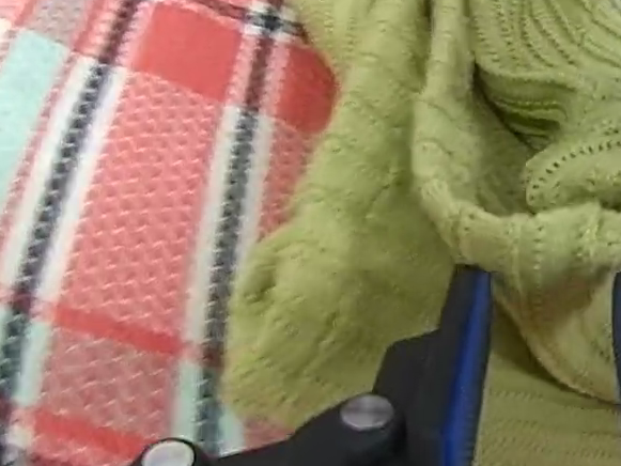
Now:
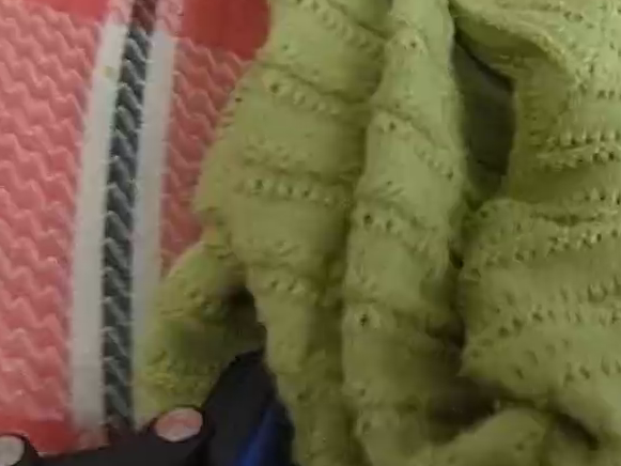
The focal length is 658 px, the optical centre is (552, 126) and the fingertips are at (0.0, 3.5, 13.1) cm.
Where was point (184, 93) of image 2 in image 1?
[279, 153]
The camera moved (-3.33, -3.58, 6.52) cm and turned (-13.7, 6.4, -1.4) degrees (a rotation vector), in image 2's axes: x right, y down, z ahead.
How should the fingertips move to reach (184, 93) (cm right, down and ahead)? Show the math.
Match in image 1: (279, 153)
Lens distortion: large, but it mostly cancels out here
Corrected for the turn = (279, 153) rotated by (13.7, -6.4, 1.4) degrees = (182, -17)
Parallax in y = -17 − 93 = -110 px
Pixels from centre = -17 − 126 = -143 px
Depth = (focal length × move down − pixels from centre × move ahead) / parallax = (658 × (-3.58) − (-143) × 6.52) / (-110) = (-2355.64 − (-932.36)) / (-110) = -1423.28 / (-110) = 12.9 cm
Right of the camera ≈ -8.1 cm
Down from the camera ≈ -0.7 cm
Offset = (right, down, depth) − fingertips = (-8.1, -0.7, 12.9) − (0.0, 3.5, 13.1) = (-8.1, -4.2, -0.2) cm
Is that point where the fingertips would close? no
